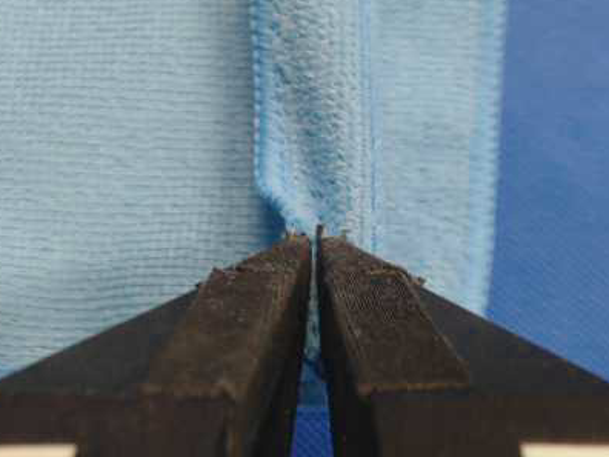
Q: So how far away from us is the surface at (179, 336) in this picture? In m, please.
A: 0.108m.
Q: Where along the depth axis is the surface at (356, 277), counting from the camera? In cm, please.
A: 13.4cm.
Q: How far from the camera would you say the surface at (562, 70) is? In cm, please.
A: 20.0cm.
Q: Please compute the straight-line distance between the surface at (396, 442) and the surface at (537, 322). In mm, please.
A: 109mm.
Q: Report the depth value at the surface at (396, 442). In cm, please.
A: 8.2cm.
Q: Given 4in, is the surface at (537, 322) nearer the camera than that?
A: Nope.
